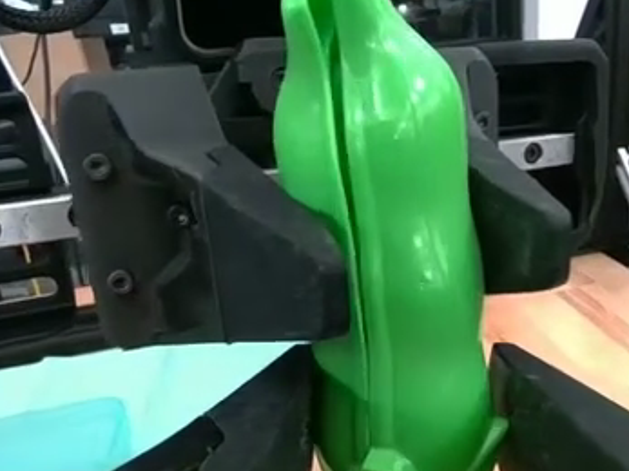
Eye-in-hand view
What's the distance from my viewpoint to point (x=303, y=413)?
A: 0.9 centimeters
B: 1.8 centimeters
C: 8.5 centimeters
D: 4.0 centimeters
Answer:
C
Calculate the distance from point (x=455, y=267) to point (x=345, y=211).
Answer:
1.8 centimeters
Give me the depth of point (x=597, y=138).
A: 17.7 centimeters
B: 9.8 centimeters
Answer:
A
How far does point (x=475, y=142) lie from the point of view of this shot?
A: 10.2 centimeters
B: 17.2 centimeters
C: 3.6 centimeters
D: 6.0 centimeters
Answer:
A
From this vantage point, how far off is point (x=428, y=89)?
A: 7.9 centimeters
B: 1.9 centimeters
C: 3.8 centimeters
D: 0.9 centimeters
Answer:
A
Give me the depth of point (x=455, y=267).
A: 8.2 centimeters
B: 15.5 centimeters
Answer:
A
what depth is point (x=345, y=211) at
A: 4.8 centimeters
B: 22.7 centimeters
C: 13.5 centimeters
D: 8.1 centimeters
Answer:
D
